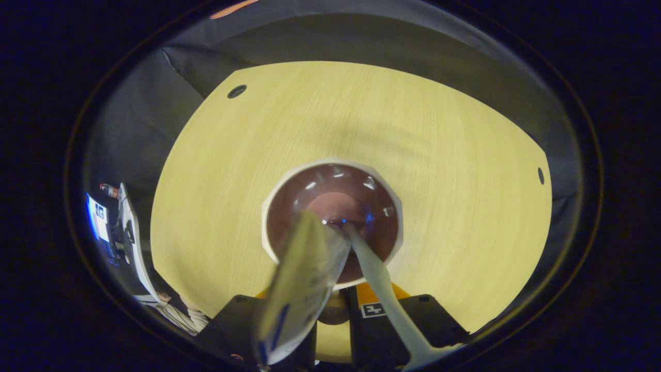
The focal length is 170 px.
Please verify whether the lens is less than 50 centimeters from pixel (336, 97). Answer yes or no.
Yes

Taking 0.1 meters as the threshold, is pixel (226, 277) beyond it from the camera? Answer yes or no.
Yes

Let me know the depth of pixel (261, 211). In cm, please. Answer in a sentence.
Relative to the camera, pixel (261, 211) sits at a depth of 20.4 centimeters.

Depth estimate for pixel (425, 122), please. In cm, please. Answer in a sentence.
The distance between the lens and pixel (425, 122) is 21.4 centimeters.

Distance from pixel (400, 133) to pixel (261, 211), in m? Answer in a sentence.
Taking depth into account, pixel (261, 211) and pixel (400, 133) are 0.231 meters apart.

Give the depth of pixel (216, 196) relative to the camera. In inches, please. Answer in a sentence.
Along the camera's viewing axis, pixel (216, 196) is 8.5 inches out.

